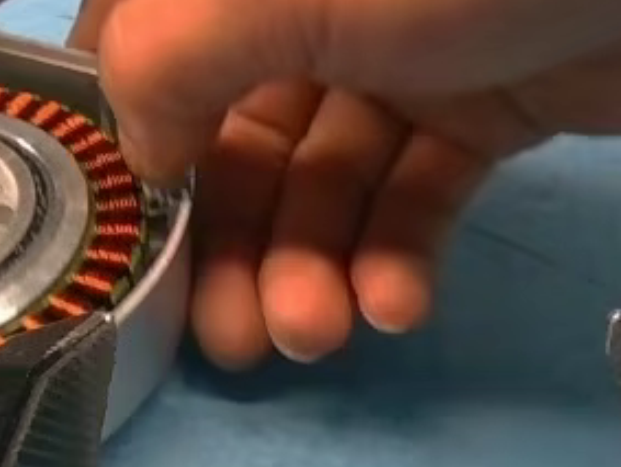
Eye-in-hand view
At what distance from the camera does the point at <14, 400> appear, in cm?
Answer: 7.3 cm.
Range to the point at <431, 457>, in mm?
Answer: 161 mm.
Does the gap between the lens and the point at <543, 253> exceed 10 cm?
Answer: Yes.
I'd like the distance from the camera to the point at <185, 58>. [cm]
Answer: 11.8 cm.
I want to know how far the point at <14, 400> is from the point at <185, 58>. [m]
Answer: 0.060 m.
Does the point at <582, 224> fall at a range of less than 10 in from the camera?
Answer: Yes.
